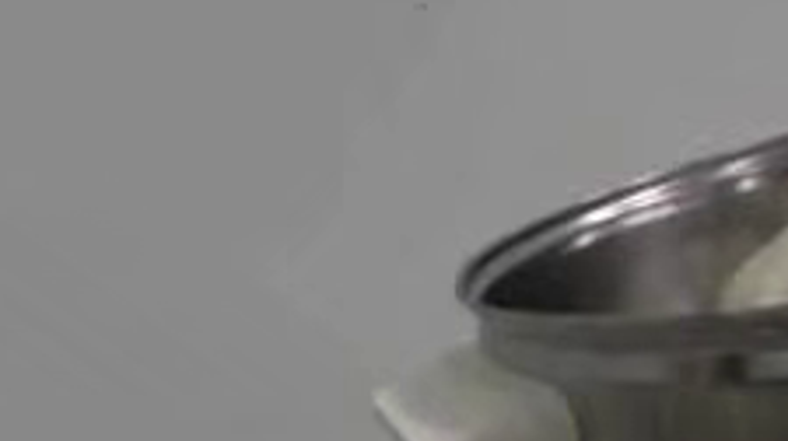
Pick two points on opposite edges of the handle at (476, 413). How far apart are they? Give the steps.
Physical size ≈ 4.5 cm
Endpoints: (397, 439), (549, 389)
Size in pixels = √((549 − 397)² + (439 − 389)²) = 160 px
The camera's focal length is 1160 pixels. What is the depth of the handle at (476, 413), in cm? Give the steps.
Depth = focal length × physical size / size in pixels = 1160 × 4.5 / 160 = 32.6 cm
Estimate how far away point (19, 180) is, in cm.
62.8
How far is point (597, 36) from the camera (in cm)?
63.1
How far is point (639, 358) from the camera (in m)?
0.286
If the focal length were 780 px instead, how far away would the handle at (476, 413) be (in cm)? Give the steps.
Depth = focal length × physical size / size in pixels = 780 × 4.5 / 160 = 21.9 cm
